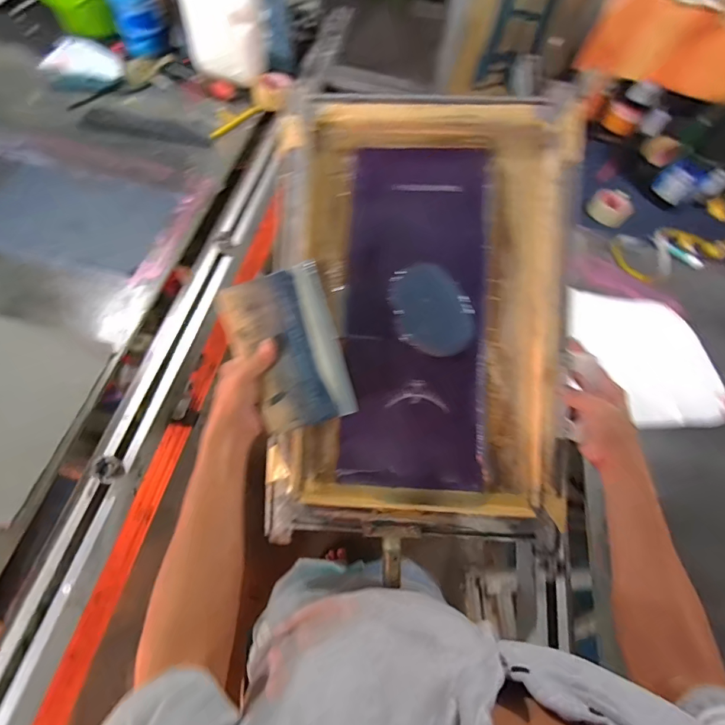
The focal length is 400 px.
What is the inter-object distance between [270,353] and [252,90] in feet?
3.27

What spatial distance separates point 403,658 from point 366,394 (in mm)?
362

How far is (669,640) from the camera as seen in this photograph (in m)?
0.40

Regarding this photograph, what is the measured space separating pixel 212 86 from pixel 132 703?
1.31 m

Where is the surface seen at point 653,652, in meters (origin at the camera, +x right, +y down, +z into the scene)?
(0.286, 0.285, 0.393)

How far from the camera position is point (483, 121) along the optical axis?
0.57 meters

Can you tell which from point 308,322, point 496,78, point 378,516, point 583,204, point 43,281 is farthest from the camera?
point 496,78

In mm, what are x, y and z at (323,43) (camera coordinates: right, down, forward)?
(-125, -1014, 1277)

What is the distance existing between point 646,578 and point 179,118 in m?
1.33

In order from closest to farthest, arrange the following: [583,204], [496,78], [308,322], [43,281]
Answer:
[308,322]
[43,281]
[583,204]
[496,78]

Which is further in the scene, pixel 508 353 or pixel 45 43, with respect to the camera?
pixel 45 43

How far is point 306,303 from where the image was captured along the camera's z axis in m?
0.50

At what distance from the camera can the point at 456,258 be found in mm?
624

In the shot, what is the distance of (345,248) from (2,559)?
674mm

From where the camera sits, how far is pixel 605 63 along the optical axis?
1.14 m

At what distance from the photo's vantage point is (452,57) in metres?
2.27

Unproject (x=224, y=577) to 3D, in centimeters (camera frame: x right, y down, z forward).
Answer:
(-14.0, 21.9, 41.0)

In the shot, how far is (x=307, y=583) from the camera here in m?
0.62

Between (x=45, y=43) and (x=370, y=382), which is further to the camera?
(x=45, y=43)

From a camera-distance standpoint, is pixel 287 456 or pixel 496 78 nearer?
pixel 287 456

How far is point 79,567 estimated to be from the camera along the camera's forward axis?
56.1 cm

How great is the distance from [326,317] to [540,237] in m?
0.33

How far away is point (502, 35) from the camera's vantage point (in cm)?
207.1
